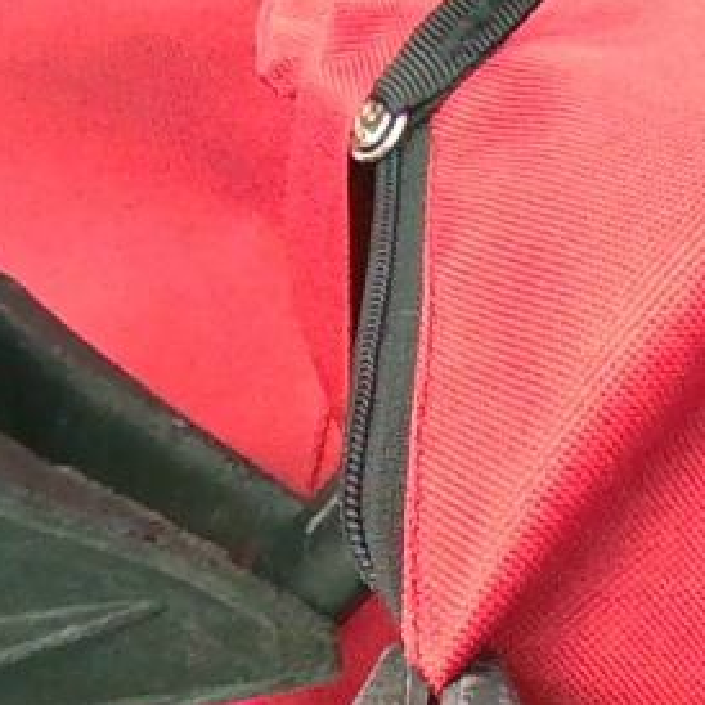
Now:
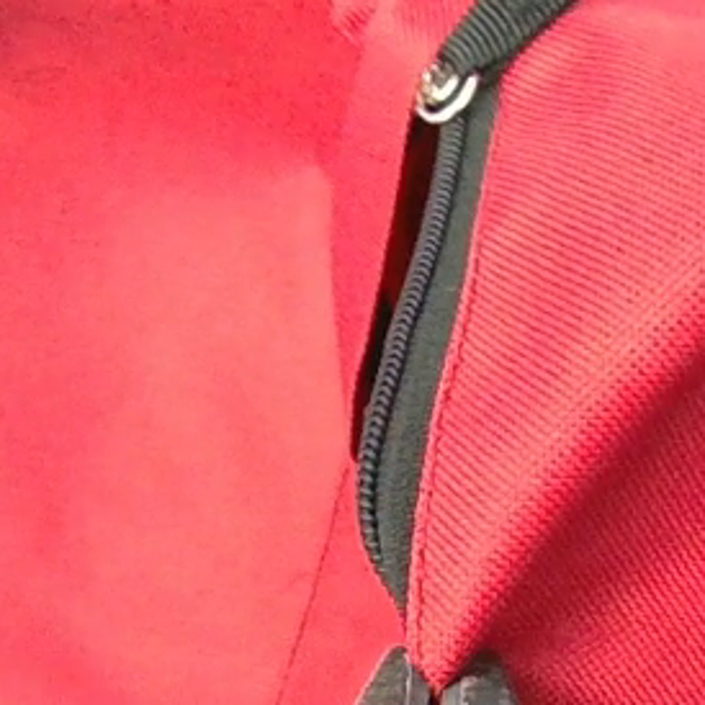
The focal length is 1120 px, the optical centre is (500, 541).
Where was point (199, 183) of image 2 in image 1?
[144, 222]
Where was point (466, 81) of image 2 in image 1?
[396, 120]
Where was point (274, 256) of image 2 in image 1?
[220, 286]
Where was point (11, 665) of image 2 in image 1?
out of view
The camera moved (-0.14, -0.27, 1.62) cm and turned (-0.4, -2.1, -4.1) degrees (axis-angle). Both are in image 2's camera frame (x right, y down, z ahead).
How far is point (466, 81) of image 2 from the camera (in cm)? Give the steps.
Match in image 1: (396, 120)
Lens distortion: small
Without the rotation = (396, 120) rotated by (0.4, 2.1, 4.1) degrees = (468, 107)
Shift in y = 107 - 81 = 26 px
Pixels from centre = 107 - 541 = -434 px
Depth = (focal length * move down - pixels from centre * move ahead) / shift = (1120 * (-0.27) - (-434) * 1.62) / 26 = (-302.4 - (-703.08)) / 26 = 400.68 / 26 = 15.4 cm
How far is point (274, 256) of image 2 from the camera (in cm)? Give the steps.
Match in image 1: (220, 286)
Lens distortion: small
Without the rotation = (220, 286) rotated by (0.4, 2.1, 4.1) degrees = (282, 262)
Shift in x = 282 - 274 = 8 px, too small to triangulate
Depth ~ 25.5 cm
